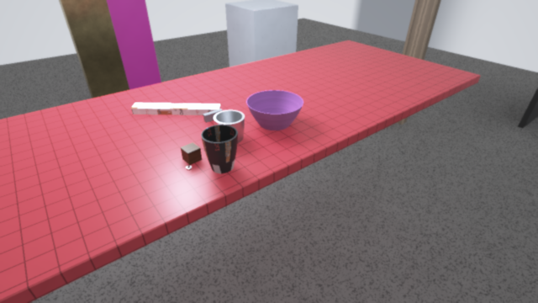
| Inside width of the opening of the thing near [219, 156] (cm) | 6.6 cm |
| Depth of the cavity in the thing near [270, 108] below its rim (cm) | 5.8 cm |
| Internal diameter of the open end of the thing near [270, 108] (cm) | 14.0 cm |
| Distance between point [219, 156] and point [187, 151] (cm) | 8.7 cm |
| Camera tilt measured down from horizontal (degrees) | 34 degrees |
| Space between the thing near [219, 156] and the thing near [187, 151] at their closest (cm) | 2.4 cm |
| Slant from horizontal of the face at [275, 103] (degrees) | 62 degrees |
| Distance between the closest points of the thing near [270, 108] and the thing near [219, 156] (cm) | 11.8 cm |
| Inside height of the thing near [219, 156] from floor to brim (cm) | 7.5 cm |
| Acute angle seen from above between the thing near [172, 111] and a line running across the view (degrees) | 1 degree |
